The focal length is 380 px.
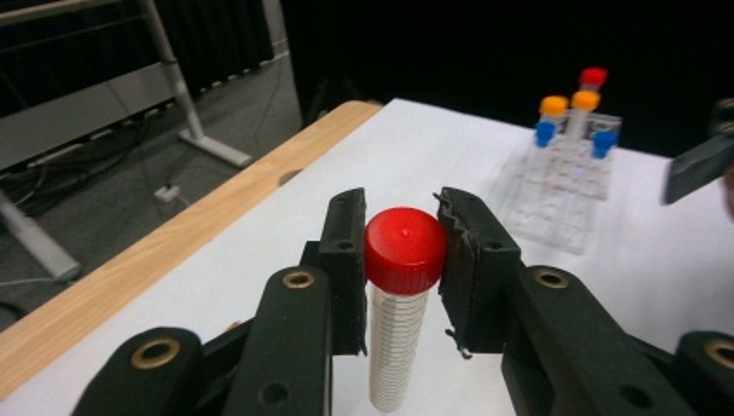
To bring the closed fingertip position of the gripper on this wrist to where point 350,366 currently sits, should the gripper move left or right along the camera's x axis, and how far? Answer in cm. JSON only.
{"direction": "left", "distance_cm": 2.2}

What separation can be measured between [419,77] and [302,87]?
0.548 meters

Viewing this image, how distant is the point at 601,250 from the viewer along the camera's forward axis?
1.215 ft

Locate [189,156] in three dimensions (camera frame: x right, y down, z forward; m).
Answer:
(-0.818, -0.240, 1.728)

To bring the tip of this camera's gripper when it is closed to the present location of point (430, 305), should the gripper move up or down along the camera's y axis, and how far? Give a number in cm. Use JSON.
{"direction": "down", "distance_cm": 7.8}

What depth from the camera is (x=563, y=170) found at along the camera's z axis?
35.8 centimetres

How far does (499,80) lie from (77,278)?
1.436m

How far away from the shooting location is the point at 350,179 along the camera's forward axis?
1.583 ft

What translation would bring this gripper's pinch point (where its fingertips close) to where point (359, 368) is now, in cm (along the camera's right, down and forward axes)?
(-1.6, 11.6, 17.8)

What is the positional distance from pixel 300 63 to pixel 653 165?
128.7cm

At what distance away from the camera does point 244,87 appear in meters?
2.308

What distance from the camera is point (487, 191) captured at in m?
0.451

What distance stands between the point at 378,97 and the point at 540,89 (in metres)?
0.656

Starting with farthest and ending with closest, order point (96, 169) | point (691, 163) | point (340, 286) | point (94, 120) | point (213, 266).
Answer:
point (96, 169), point (94, 120), point (213, 266), point (691, 163), point (340, 286)

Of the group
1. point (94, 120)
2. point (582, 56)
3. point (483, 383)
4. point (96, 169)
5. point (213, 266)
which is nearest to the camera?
point (483, 383)

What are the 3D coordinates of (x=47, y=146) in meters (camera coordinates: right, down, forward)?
(-1.168, -0.228, 1.364)

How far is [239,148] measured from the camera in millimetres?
1770

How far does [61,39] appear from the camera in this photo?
1.523 metres

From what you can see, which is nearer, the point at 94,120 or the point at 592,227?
the point at 592,227

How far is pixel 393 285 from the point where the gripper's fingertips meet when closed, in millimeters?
28

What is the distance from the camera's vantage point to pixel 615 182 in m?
0.448

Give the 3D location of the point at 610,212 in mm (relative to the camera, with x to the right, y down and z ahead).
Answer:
(267, 4, 411)

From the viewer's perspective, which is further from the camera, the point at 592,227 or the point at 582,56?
the point at 582,56

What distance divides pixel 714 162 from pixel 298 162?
457 mm

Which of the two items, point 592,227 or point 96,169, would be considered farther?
point 96,169

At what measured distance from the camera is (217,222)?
461mm

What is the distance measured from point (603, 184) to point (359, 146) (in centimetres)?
31.0
